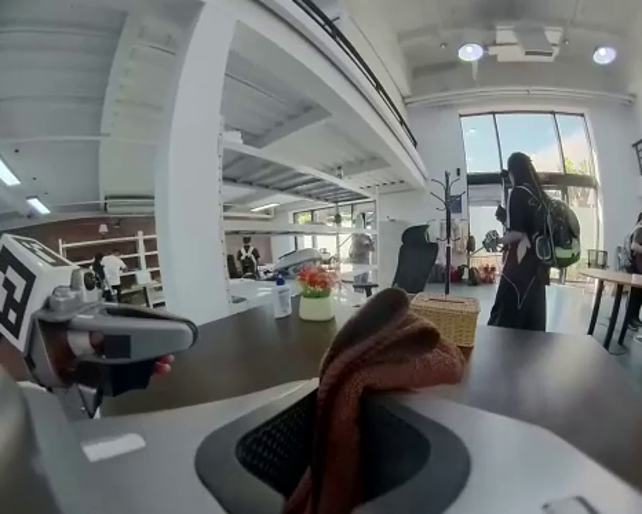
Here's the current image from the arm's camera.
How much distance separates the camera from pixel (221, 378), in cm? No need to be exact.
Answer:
Roughly 37 cm.
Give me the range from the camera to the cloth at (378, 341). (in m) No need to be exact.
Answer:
That's 0.08 m.
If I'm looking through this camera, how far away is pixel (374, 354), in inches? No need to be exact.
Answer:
Roughly 3 in.
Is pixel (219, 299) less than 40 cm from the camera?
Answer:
No.
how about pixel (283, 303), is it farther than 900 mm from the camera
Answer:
No.
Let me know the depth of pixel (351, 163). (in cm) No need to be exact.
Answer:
Pixel (351, 163) sits about 397 cm away.
